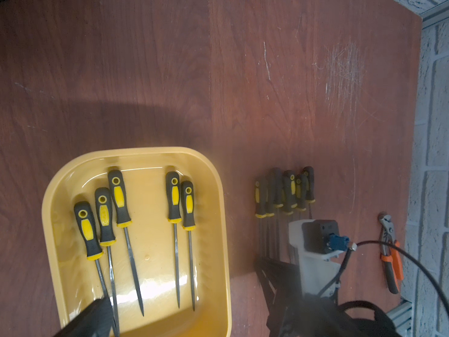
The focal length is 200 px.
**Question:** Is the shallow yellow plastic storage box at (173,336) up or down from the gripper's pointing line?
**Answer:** Down.

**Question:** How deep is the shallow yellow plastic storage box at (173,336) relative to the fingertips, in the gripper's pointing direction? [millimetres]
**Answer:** About 96 millimetres.

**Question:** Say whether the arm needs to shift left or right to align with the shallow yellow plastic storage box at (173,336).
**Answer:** Left.

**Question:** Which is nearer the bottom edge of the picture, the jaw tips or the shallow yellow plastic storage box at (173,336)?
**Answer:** The shallow yellow plastic storage box at (173,336).

